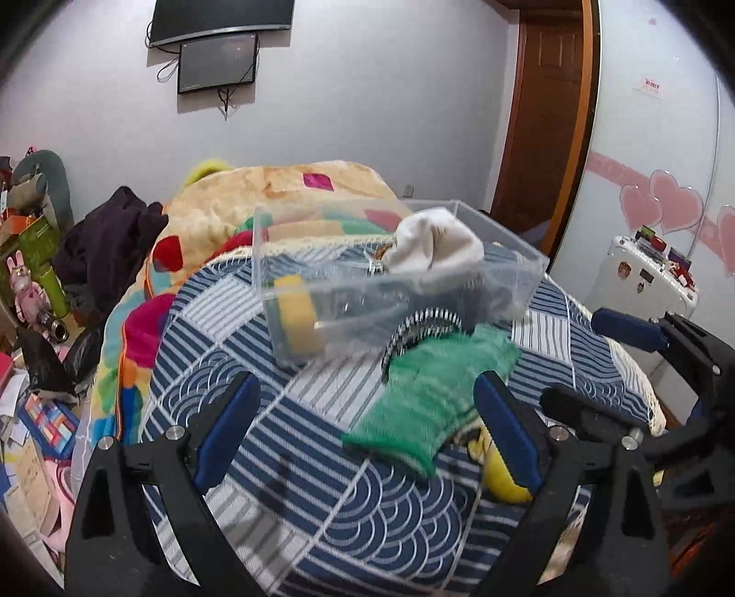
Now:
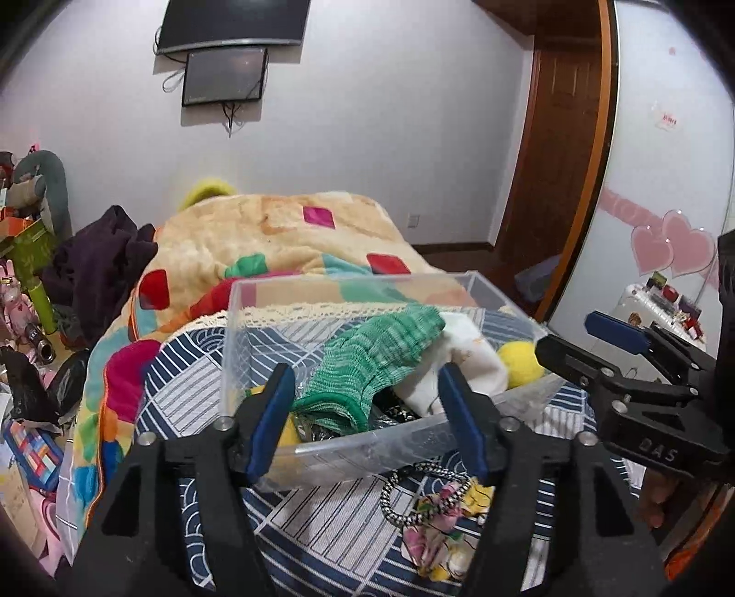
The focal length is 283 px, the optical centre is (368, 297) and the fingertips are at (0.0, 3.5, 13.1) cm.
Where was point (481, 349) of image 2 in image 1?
[456, 226]
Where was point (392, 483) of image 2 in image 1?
[392, 346]
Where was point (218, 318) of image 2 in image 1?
[235, 254]
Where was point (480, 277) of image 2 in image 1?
[463, 205]
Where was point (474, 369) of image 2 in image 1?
[451, 243]
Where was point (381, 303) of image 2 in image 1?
[379, 234]
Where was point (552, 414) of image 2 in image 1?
[537, 317]
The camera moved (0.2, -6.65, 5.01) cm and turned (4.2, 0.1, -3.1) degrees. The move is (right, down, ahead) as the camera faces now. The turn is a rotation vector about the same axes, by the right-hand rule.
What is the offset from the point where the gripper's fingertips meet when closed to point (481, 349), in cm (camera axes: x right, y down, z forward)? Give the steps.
Match in image 1: (456, 226)
Lens distortion: small
Without the rotation = (456, 226) rotated by (-4.2, -0.1, 3.1) degrees = (457, 252)
Parallax in y = 252 - 349 = -97 px
Pixels from centre = 252 - 297 = -45 px
Depth = (focal length * move down - pixels from centre * move ahead) / parallax = (283 * (-6.65) - (-45) * 5.01) / (-97) = (-1881.95 - (-225.45)) / (-97) = -1656.5 / (-97) = 17.1 cm
Right of the camera ≈ 7.4 cm
Down from the camera ≈ 3.4 cm
From the fingertips = (right, down, depth) - fingertips = (7.4, 3.4, 17.1) - (0.0, 3.5, 13.1) = (7.4, -0.1, 4.0) cm
Between the fingers? no
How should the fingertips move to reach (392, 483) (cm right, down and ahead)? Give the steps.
Match in image 1: (392, 346)
Lens distortion: too large to triangulate
Depth by eye ≈ 16.7 cm
Right of the camera ≈ 1.7 cm
Down from the camera ≈ 13.1 cm
From the fingertips = (right, down, depth) - fingertips = (1.7, 13.1, 16.7) - (0.0, 3.5, 13.1) = (1.7, 9.6, 3.6) cm
Between the fingers? no
